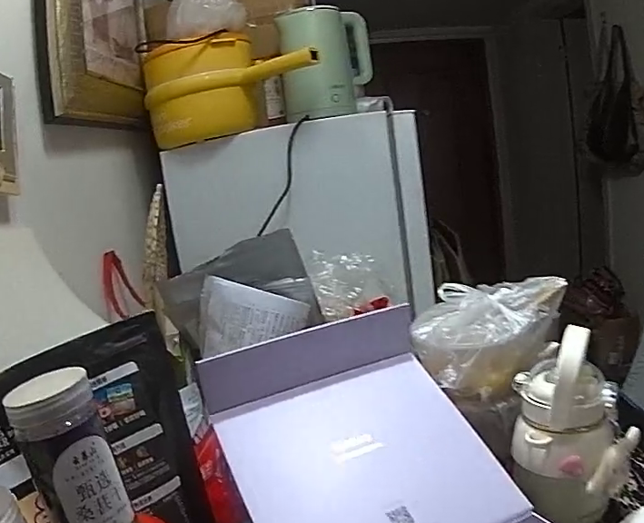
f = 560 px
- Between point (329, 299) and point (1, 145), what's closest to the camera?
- point (1, 145)
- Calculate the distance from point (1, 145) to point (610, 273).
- 252.9 centimetres
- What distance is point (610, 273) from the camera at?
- 241.1 centimetres
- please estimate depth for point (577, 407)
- 42.6 centimetres
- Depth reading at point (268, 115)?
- 126.2 centimetres
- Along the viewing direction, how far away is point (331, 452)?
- 47.5 centimetres
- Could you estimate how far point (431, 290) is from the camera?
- 116.0 centimetres
